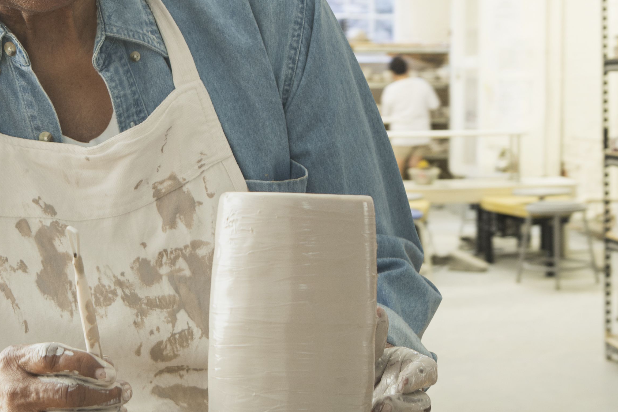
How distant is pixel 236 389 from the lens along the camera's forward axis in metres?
0.85

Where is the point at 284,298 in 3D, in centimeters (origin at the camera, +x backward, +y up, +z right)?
(-82, -7, -2)

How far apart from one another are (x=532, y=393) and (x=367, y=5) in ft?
24.9

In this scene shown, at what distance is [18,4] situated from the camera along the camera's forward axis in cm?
127

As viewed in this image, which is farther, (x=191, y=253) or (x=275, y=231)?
(x=191, y=253)

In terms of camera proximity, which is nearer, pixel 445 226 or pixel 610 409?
pixel 610 409

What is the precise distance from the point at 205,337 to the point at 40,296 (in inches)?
8.2

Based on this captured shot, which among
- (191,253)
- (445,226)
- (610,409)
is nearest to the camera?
(191,253)

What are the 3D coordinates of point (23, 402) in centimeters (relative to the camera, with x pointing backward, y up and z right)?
(-90, -17, -25)

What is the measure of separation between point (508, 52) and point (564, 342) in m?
5.19

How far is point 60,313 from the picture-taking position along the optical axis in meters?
1.27

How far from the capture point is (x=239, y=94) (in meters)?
1.38

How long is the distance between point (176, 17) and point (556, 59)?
8.58m

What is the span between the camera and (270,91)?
140 cm

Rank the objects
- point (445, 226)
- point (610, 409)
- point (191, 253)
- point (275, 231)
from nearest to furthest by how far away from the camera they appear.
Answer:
point (275, 231) < point (191, 253) < point (610, 409) < point (445, 226)

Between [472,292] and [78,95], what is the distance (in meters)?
5.03

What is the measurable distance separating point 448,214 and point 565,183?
3.97 meters

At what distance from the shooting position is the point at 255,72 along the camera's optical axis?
4.57ft

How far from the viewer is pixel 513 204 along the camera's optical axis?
20.9 feet

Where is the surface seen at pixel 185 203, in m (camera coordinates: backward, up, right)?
(-1.29, 0.00, -0.16)

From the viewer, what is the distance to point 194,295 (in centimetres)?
127

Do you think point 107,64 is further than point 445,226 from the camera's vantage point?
No

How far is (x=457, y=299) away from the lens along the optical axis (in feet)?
19.6
